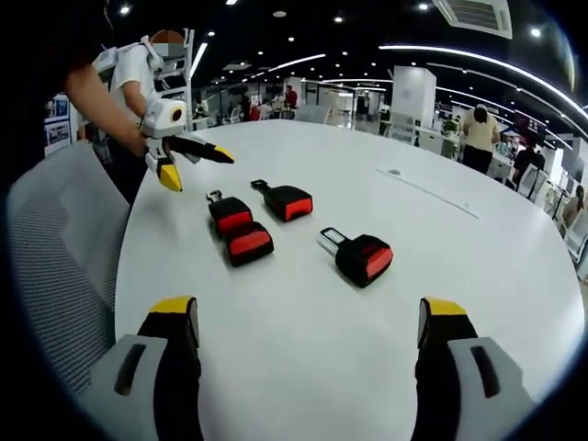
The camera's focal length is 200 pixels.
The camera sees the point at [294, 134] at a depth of 93 centimetres.
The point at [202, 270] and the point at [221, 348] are 10 centimetres apart.
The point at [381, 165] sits 56 centimetres from the camera.
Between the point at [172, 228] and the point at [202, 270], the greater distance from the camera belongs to the point at [172, 228].
